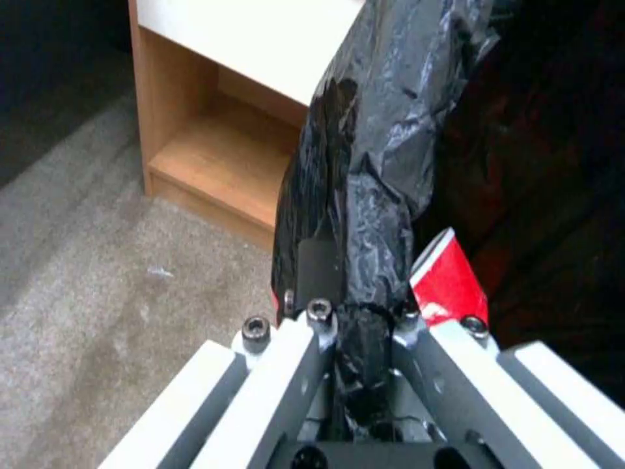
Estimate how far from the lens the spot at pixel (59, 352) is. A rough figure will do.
472 mm
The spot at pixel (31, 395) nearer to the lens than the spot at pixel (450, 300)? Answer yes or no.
no
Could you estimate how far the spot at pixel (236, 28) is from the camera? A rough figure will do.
448 mm
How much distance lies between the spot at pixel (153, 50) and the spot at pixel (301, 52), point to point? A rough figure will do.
271 mm
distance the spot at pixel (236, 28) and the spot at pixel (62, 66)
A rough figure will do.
611 mm
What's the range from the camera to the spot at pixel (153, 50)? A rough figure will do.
532 mm
